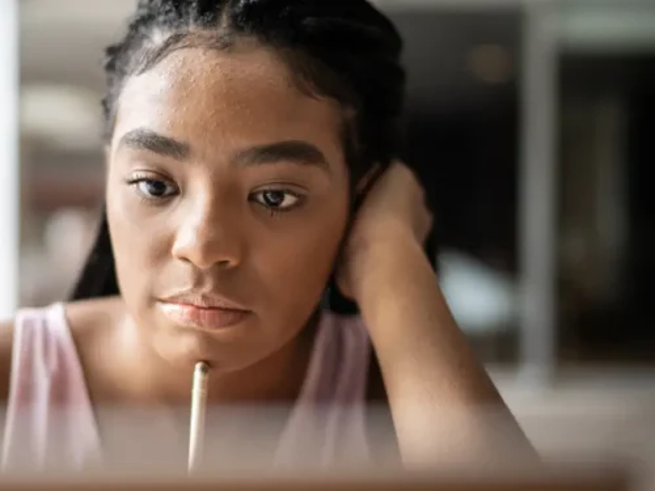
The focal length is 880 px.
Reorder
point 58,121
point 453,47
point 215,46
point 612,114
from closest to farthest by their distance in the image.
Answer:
point 215,46, point 58,121, point 453,47, point 612,114

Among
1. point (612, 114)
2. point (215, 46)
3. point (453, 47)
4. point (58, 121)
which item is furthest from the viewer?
point (612, 114)

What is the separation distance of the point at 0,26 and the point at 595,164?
2.72ft

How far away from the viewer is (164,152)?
395mm

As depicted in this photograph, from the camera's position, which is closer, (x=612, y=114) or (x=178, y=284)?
(x=178, y=284)

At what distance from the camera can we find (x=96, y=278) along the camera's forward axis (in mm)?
452

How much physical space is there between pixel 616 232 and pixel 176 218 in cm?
80

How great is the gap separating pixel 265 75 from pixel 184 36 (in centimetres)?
4

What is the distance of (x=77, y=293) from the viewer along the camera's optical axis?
0.46 meters

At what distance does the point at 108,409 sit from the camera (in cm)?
44

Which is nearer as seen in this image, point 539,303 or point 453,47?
point 453,47

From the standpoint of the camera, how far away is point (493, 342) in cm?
59

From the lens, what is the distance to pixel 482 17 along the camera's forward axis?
1.63 meters

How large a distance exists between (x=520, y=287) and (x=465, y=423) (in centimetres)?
88

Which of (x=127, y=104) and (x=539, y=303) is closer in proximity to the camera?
(x=127, y=104)

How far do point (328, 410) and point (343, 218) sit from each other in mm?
103

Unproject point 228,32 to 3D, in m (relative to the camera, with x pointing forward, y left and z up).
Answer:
(0.41, 0.05, 0.10)

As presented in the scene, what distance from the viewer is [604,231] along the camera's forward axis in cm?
109

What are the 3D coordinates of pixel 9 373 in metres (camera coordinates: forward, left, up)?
(0.44, 0.16, -0.07)

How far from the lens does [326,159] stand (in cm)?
42

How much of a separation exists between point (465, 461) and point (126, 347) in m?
0.20

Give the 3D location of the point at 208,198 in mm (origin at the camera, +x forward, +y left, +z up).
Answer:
(390, 53, 21)

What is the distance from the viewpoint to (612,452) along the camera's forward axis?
0.29 meters
